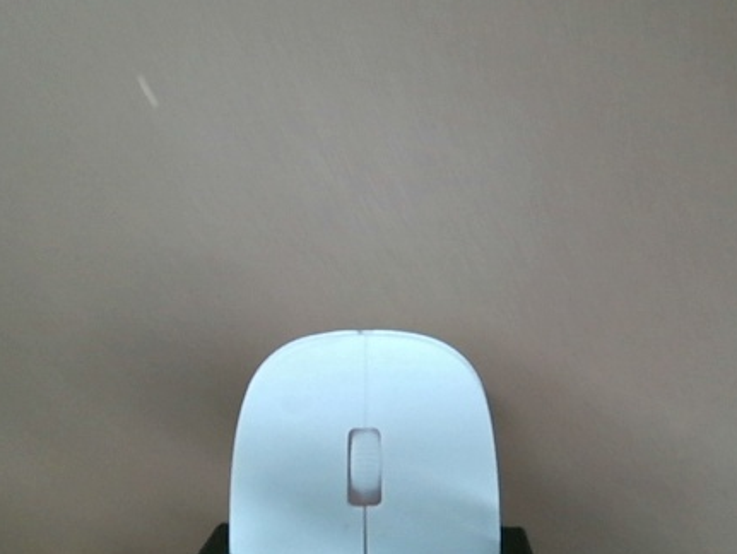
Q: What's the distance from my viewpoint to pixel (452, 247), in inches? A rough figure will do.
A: Around 9in
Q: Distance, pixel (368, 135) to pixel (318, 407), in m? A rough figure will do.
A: Around 0.11m
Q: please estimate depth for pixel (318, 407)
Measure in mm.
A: Around 142mm
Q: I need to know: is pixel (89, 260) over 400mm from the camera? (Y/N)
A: N
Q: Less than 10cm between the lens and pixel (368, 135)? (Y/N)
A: N
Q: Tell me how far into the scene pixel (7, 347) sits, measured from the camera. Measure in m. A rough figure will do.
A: Around 0.23m
